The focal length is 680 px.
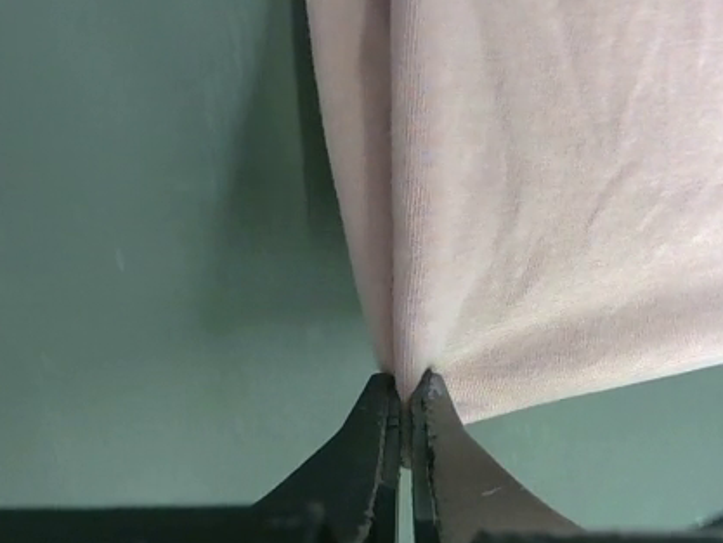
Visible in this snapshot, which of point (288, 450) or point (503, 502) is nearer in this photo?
point (503, 502)

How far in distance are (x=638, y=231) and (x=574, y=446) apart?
9.7cm

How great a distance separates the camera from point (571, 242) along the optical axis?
0.166 metres

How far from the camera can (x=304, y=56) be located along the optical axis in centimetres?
15.0

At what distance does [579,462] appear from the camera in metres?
0.243

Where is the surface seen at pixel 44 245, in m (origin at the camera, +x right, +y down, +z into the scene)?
(-0.064, -0.005, 0.140)

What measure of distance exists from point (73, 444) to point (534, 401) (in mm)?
109

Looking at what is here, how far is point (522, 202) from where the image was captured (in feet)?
0.520

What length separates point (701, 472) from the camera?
0.285m

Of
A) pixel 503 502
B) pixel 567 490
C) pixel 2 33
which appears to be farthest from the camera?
pixel 567 490

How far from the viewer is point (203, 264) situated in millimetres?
156

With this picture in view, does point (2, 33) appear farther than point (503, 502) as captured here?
Yes

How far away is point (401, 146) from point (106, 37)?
6.0 cm

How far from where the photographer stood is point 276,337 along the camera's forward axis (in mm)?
170

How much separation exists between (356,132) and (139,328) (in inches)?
2.57

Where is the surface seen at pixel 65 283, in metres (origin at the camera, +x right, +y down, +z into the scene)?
(-0.062, 0.003, 0.144)

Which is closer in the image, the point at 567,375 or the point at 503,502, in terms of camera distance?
the point at 503,502

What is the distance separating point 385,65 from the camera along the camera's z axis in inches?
5.52

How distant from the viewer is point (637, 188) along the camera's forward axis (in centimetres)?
17.3

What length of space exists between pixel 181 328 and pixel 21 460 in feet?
0.148

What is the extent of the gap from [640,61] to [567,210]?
0.042 m

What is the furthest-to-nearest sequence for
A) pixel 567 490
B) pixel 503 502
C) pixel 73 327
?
pixel 567 490
pixel 73 327
pixel 503 502

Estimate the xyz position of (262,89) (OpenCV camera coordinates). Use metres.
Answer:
(-0.021, -0.039, 0.148)
